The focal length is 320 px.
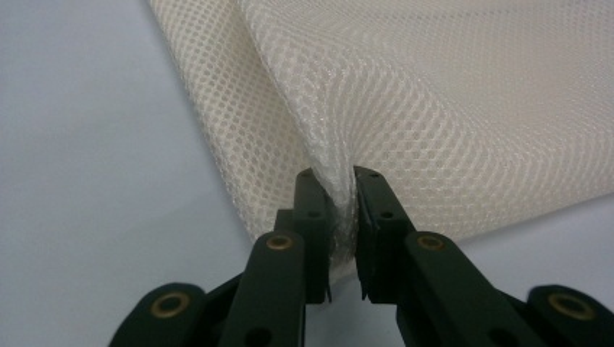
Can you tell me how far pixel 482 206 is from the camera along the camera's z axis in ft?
0.38

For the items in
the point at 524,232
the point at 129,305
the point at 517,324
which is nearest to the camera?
the point at 517,324

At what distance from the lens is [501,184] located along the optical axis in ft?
0.39

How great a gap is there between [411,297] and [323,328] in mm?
58

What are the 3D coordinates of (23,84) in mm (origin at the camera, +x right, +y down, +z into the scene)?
(-128, -40, 141)

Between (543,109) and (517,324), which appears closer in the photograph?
(517,324)

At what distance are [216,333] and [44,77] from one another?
15.4 centimetres

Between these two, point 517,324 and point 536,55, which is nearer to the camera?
point 517,324

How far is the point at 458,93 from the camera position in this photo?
163 mm

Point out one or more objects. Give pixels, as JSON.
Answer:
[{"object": "mesh cloth", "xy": [448, 93]}]

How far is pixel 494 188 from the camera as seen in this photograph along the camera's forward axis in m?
0.12

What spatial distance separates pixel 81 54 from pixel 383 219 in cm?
16.5

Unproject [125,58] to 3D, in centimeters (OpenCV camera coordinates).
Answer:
(-9.0, -5.7, 15.4)

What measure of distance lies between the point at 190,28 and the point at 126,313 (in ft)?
0.41

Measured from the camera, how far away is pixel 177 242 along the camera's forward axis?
12.1 cm

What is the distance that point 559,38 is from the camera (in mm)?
203

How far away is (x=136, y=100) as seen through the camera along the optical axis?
0.14m

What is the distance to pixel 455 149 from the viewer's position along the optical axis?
0.12 metres
